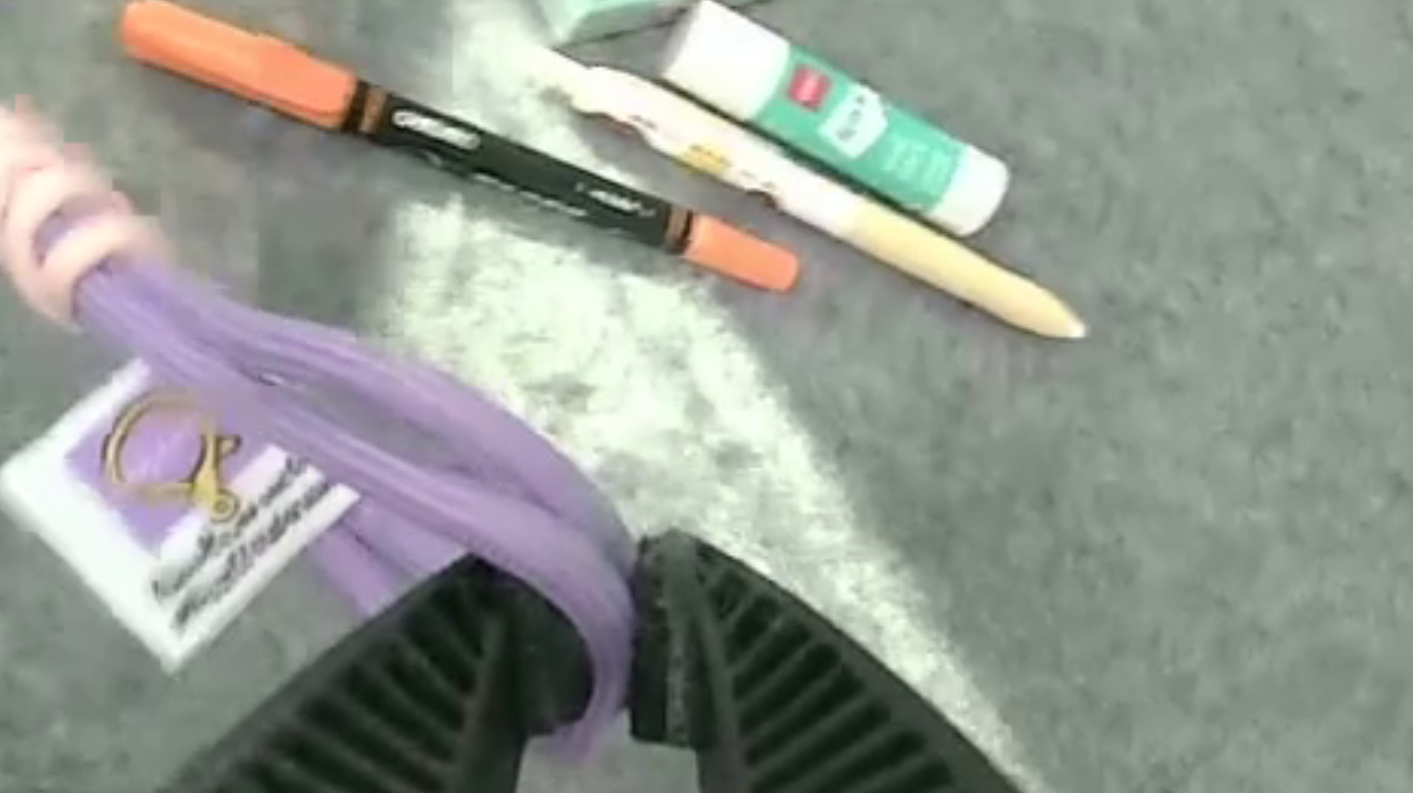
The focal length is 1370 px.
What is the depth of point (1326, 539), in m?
0.357
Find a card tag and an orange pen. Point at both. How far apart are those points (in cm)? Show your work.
Card tag: at (180, 518), depth ≈ 24.0 cm
Orange pen: at (265, 71), depth ≈ 25.3 cm
Offset across the image ≈ 8.1 cm
Depth offset = 25.3 - 24.0 = 1.3 cm
Total distance = sqrt(offset across the image^2 + depth offset^2) = sqrt(8.1^2 + 1.3^2) = 8.2 cm
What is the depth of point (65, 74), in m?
0.248
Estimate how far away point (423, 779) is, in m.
0.097
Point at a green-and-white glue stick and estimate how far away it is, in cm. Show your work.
Position in the image: (746, 71)
Edges: (677, 33), (994, 206)
Apparent span = sqrt((994 - 677)^2 + (206 - 33)^2) = 361 px
Physical span ≈ 8.3 cm
Depth = focal length * physical span / apparent span = 1370 * 8.3 / 361 = 31.5 cm
